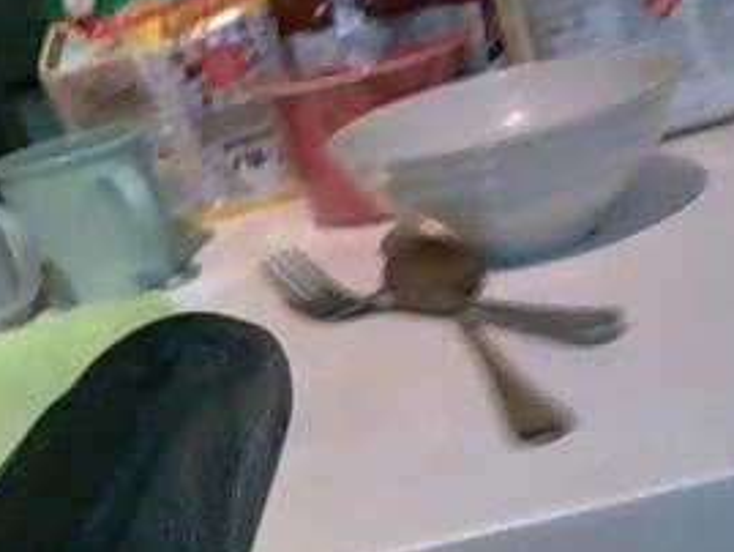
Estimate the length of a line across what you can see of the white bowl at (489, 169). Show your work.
True size ≈ 12.1 cm
Opposite edges: (383, 196), (664, 126)
Size in the image = √((664 − 383)² + (196 − 126)²) = 290 px
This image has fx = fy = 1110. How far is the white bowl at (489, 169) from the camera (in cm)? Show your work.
Distance from the camera = focal length × true size ÷ size in the image = 1110 × 12.1 ÷ 290 = 46.3 cm
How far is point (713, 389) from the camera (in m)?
0.338
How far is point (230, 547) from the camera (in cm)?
8.8
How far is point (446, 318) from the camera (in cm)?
43.9
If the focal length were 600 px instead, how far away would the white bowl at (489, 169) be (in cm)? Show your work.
Distance from the camera = focal length × true size ÷ size in the image = 600 × 12.1 ÷ 290 = 25.0 cm
